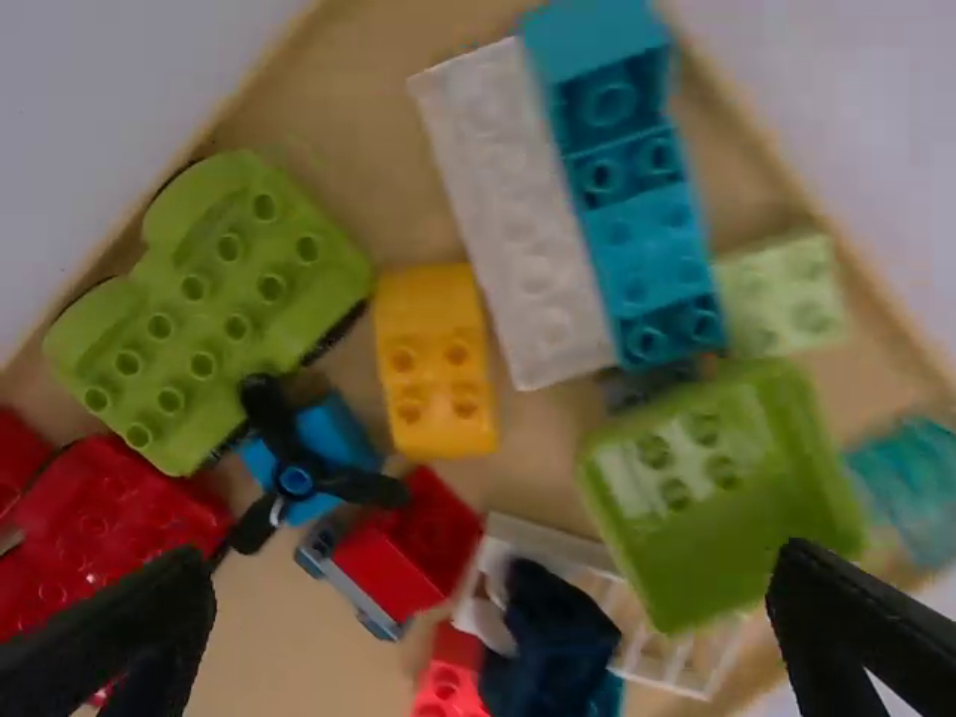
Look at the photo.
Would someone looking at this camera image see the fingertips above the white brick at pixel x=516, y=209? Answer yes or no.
No.

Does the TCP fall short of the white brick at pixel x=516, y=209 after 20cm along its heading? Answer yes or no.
no

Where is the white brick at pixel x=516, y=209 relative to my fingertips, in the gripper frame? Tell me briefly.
Move the gripper 0.7cm right, 3.8cm up and 10.4cm forward.

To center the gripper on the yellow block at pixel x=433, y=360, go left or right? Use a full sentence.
To reach the yellow block at pixel x=433, y=360, the hand has to go left.

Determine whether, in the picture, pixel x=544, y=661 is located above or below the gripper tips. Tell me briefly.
Pixel x=544, y=661 appears below the gripper tips in the picture.

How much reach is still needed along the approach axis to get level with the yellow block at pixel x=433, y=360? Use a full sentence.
The forward offset of the yellow block at pixel x=433, y=360 from the gripper's fingertips along the gripper's axis is 8.8cm.

